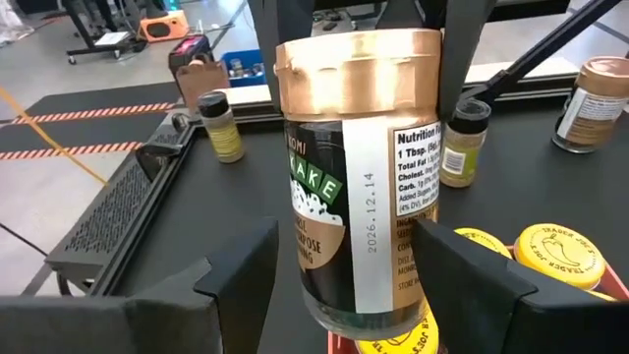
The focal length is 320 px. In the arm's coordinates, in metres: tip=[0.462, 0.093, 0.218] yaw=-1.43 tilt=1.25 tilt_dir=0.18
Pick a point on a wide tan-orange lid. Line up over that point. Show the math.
Wide tan-orange lid: at (359, 74)
Where the gripper would land: (346, 236)
Error right in the image ≈ 0.009 m
Error up in the image ≈ 0.020 m
Image right, in the arm's axes = (cos(yaw), sin(yaw)) = (cos(-1.43), sin(-1.43)) = (0.140, -0.990)
Image up, in the arm's axes = (-sin(yaw), cos(yaw)) = (0.990, 0.140)
Move = error right · image right + error up · image up = 0.009 · (0.140, -0.990) + 0.020 · (0.990, 0.140) = (0.021, -0.006) m
Goal = tip + move = (0.462, 0.093) + (0.021, -0.006) = (0.483, 0.087) m
Distance to move = √(0.021² + (-0.006)²) = 0.022 m
Lined up before moving (within 0.02 m)? 0.022 ≥ 0.02, so no
